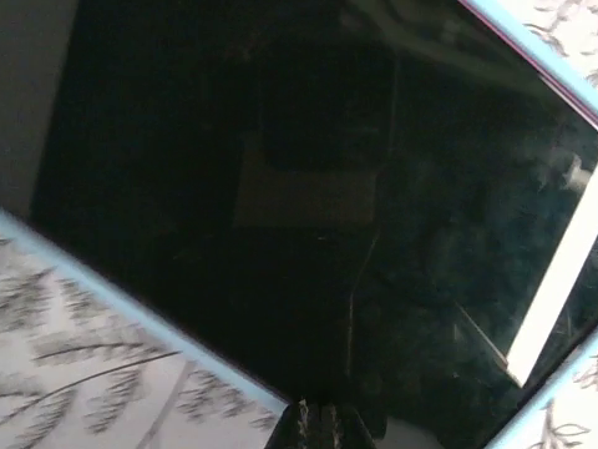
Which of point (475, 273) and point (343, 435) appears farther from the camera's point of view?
point (475, 273)

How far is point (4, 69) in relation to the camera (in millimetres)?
92

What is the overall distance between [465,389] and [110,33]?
0.092 metres

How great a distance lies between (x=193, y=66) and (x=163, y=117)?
0.010 meters

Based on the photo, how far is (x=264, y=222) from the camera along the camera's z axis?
9.7cm

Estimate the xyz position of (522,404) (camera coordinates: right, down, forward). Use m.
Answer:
(0.045, 0.036, 0.106)

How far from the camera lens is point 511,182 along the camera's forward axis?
0.316 feet

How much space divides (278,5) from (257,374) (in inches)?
2.63

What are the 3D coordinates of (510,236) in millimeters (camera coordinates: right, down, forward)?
(39, 2, 98)

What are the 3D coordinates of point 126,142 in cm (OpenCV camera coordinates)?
(-3.0, -1.4, 9.4)

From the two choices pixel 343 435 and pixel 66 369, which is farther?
pixel 66 369

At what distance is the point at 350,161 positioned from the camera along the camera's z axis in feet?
0.312

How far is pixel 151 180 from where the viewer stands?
3.76 inches

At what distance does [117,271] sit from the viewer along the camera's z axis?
9.9cm

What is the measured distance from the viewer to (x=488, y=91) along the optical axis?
9.4 centimetres

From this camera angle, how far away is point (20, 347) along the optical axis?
0.105m

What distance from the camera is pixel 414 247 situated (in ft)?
0.322

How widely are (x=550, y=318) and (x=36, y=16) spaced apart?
0.106 metres
